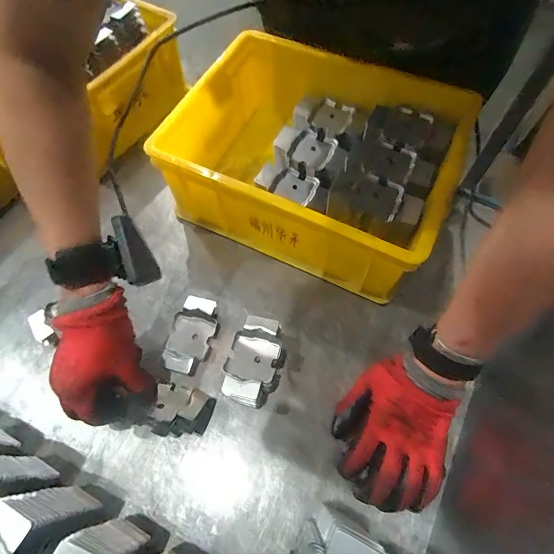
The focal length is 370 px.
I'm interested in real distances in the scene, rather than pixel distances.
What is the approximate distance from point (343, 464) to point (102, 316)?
0.902 ft

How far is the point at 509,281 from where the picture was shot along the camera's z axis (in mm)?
289

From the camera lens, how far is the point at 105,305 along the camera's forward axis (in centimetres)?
34.4

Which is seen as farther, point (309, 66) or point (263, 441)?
point (309, 66)

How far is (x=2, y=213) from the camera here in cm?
54.0

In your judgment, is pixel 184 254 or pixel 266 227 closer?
pixel 266 227

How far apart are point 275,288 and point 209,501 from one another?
249mm

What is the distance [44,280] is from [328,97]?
1.507 ft

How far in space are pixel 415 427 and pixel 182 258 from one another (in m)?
0.349

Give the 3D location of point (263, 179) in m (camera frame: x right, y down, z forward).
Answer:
(-0.019, -0.131, 0.500)

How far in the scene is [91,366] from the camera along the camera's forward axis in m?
0.337

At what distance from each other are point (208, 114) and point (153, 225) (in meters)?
0.168

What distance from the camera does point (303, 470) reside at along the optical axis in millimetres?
393

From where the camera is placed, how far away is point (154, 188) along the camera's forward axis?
0.578 meters

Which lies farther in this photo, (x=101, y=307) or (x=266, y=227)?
(x=266, y=227)

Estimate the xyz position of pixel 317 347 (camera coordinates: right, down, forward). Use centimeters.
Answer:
(4.9, 8.7, 45.6)

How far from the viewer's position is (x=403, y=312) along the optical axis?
0.511m

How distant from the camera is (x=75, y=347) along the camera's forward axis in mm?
333

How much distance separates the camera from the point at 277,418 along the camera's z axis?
1.381ft

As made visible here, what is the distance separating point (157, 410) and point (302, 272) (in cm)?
24.4

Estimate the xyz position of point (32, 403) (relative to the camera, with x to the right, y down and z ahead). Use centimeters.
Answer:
(-27.4, 14.2, 41.8)

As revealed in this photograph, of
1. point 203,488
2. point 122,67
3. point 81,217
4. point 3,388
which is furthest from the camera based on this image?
point 122,67

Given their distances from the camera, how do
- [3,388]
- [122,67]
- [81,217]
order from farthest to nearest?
[122,67] > [3,388] > [81,217]
